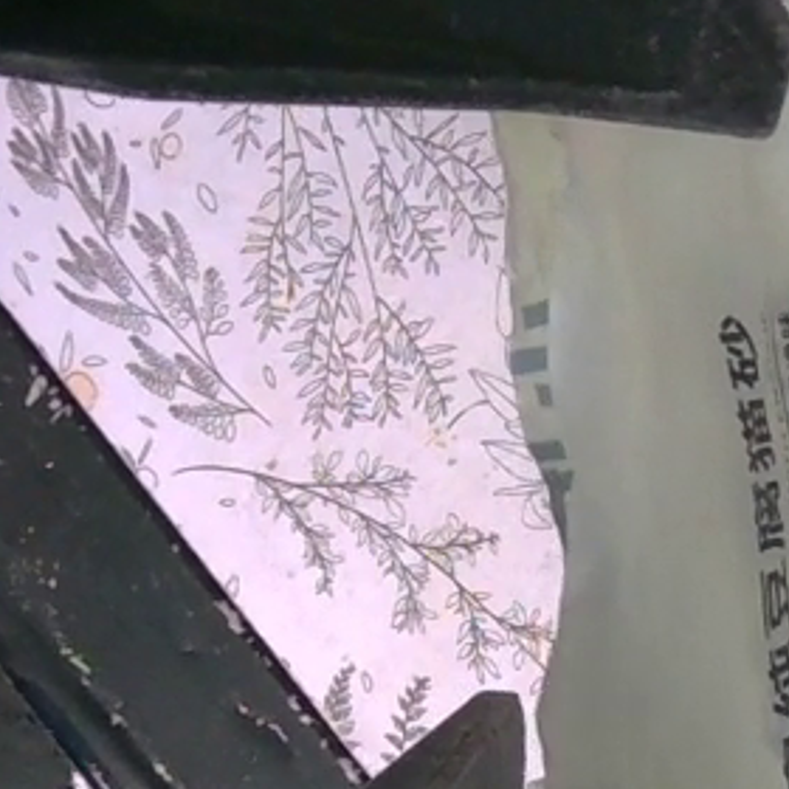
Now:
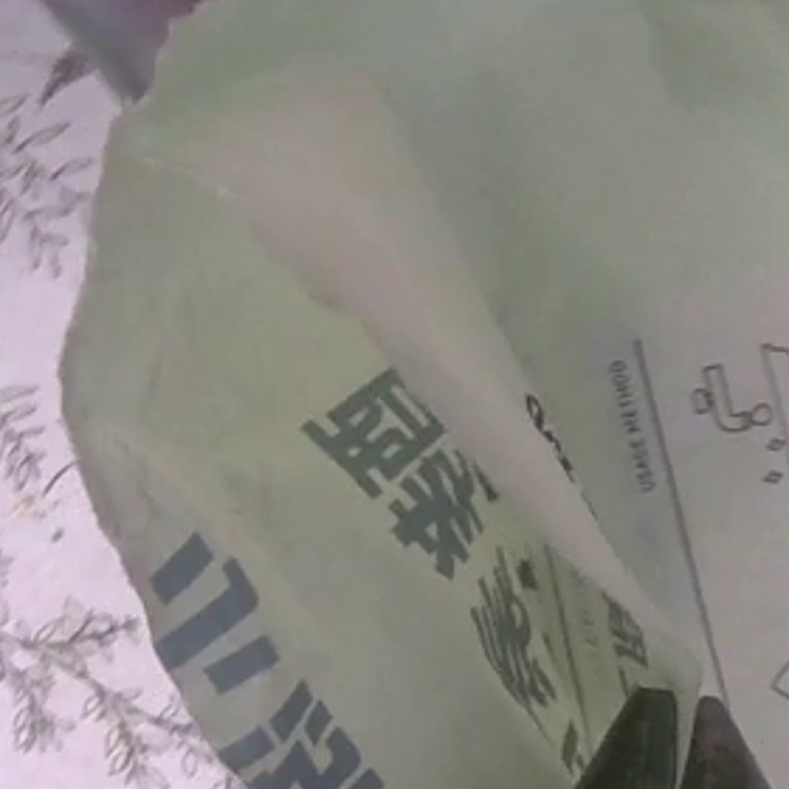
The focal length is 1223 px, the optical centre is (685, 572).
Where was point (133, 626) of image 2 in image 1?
[495, 540]
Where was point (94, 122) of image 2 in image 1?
[531, 151]
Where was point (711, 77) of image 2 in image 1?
out of view
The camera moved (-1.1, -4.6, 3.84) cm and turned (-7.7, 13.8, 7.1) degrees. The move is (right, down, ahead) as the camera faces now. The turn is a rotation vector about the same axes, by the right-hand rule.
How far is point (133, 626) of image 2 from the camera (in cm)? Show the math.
In image 1: (495, 540)
Lens distortion: small
With the camera's turn undone = (495, 540) rotated by (7.7, -13.8, -7.1) degrees = (158, 411)
Shift in y = 411 - 626 = -215 px
Pixels from centre = 411 - 572 = -161 px
Depth = (focal length * move down - pixels from centre * move ahead) / shift = (1223 * (-4.6) - (-161) * 3.84) / (-215) = (-5625.8 - (-618.24)) / (-215) = -5007.56 / (-215) = 23.3 cm
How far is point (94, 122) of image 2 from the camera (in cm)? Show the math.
In image 1: (531, 151)
Lens distortion: small
With the camera's turn undone = (531, 151) rotated by (7.7, -13.8, -7.1) degrees = (126, -36)
Shift in y = -36 - 122 = -158 px
Pixels from centre = -36 - 572 = -608 px
Depth = (focal length * move down - pixels from centre * move ahead) / shift = (1223 * (-4.6) - (-608) * 3.84) / (-158) = (-5625.8 - (-2334.72)) / (-158) = -3291.08 / (-158) = 20.8 cm
